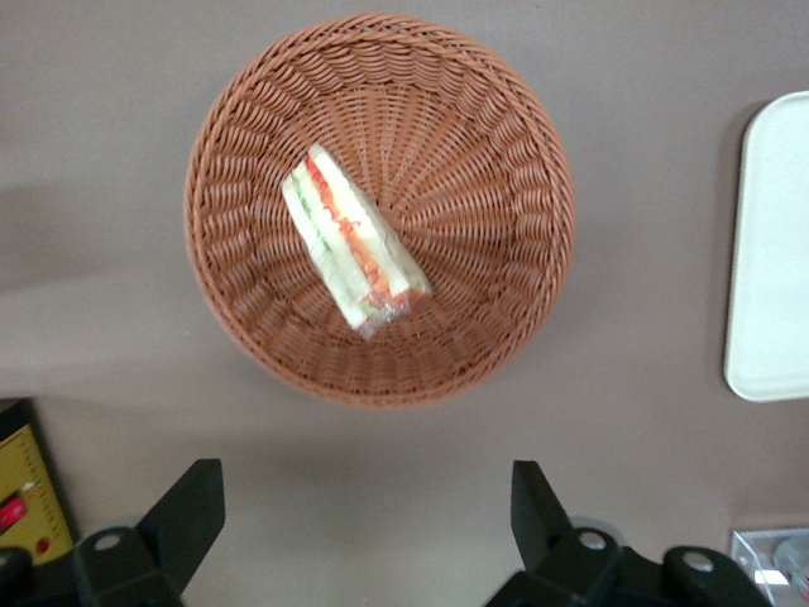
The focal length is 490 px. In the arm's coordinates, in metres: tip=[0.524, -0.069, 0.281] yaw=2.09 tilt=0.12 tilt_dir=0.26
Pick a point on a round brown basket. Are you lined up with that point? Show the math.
Round brown basket: pixel (434, 125)
Going straight down, the gripper lands at: (401, 282)
Error right in the picture ≈ 0.027 m
Error up in the picture ≈ 0.128 m
Picture right, in the arm's axes = (cos(yaw), sin(yaw)) = (cos(2.09), sin(2.09)) = (-0.496, 0.868)
Picture up, in the arm's axes = (-sin(yaw), cos(yaw)) = (-0.868, -0.496)
Move = error right × picture right + error up × picture up = 0.027 × (-0.496, 0.868) + 0.128 × (-0.868, -0.496) = (-0.124, -0.040) m
Target = tip + move = (0.524, -0.069) + (-0.124, -0.040) = (0.400, -0.109) m
Distance to move = √((-0.124)² + (-0.040)²) = 0.130 m
Lined up (within 0.02 m)? 0.130 ≥ 0.02, so no
